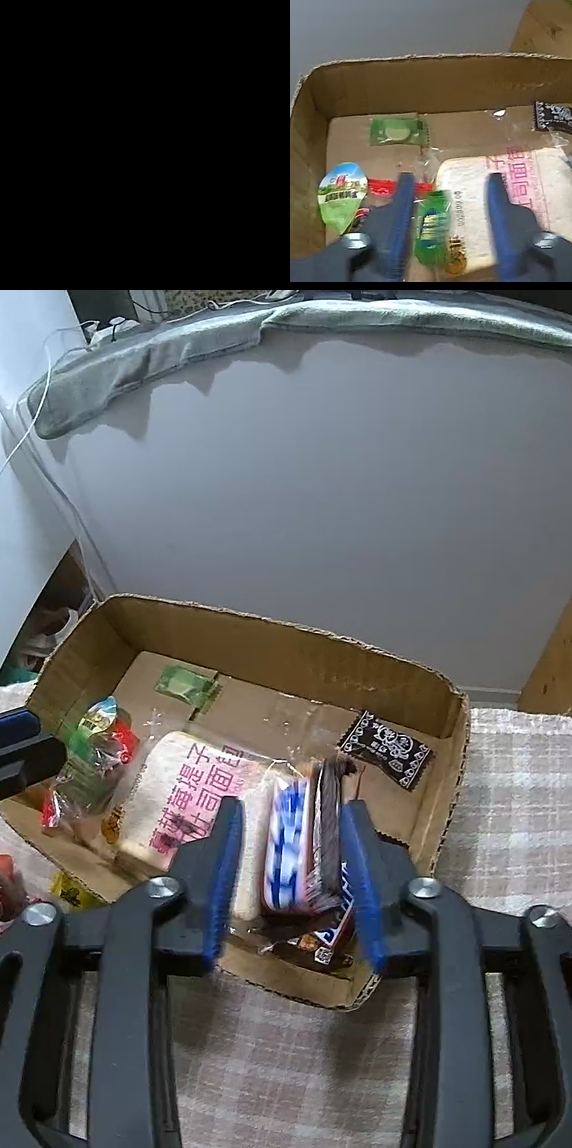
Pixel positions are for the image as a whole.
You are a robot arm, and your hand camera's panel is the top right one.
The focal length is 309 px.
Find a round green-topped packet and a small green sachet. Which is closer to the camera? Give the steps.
Round green-topped packet: at (343, 194), depth ≈ 19.4 cm
Small green sachet: at (399, 131), depth ≈ 24.8 cm
Depths: 19.4 < 24.8
Answer: round green-topped packet
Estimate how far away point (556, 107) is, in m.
0.276
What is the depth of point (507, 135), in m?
0.267
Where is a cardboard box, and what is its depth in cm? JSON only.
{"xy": [458, 75], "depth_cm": 24.5}
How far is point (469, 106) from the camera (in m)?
0.273
